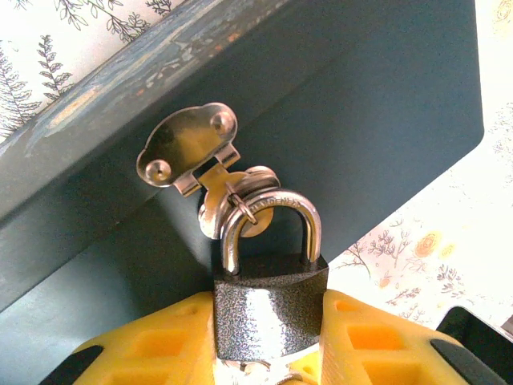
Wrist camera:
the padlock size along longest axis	4.7 cm
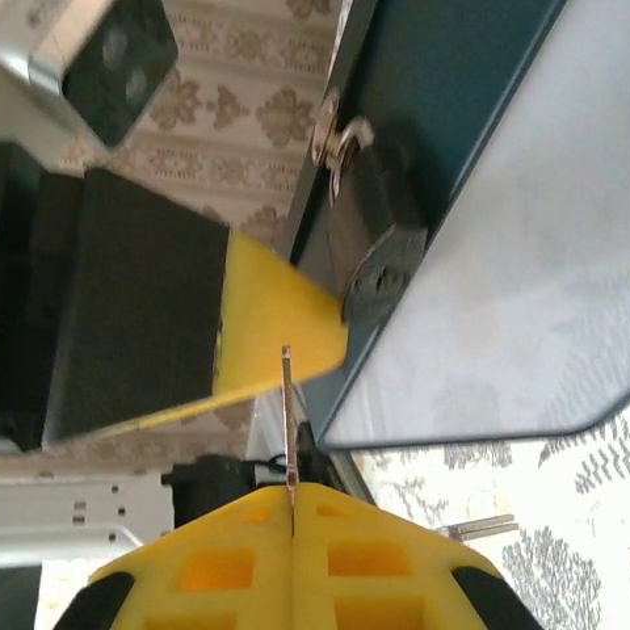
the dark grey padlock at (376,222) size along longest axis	4.1 cm
